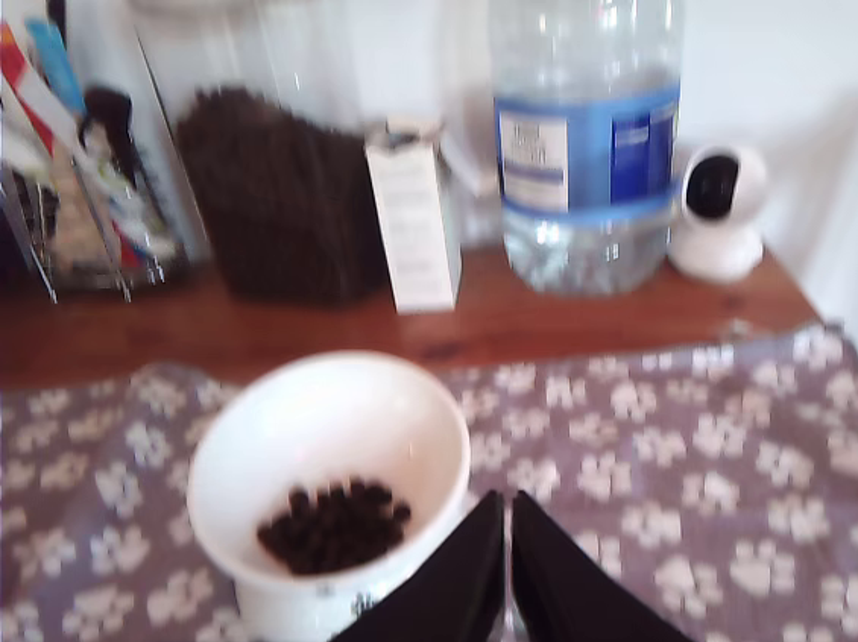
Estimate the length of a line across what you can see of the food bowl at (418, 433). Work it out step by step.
True size ~ 12.9 cm
Edges: (219, 567), (447, 390)
Size in the image = sqrt((447 - 219)**2 + (567 - 390)**2) = 289 px
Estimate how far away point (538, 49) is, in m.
0.514
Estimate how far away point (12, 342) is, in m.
0.614
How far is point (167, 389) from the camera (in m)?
0.492
